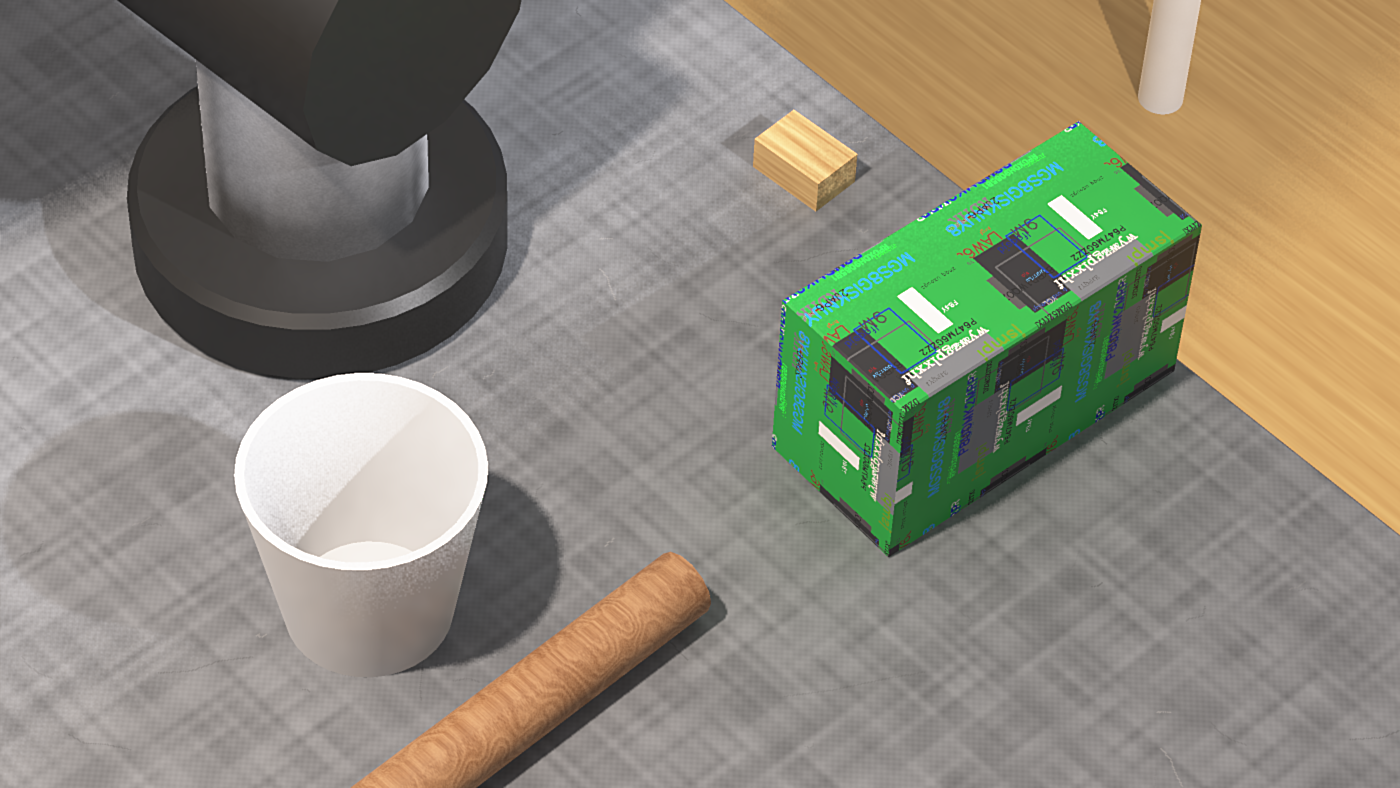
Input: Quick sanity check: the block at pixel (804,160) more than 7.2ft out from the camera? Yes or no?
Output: No.
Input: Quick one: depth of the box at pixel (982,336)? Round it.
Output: 4ft.
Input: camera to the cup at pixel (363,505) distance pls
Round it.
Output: 5ft.
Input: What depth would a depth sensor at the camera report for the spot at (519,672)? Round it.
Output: 4ft.
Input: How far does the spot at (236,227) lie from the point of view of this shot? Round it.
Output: 5ft.
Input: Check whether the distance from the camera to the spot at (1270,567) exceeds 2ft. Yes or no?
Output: Yes.
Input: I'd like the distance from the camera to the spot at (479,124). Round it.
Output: 5ft.
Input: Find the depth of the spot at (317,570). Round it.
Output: 4ft.
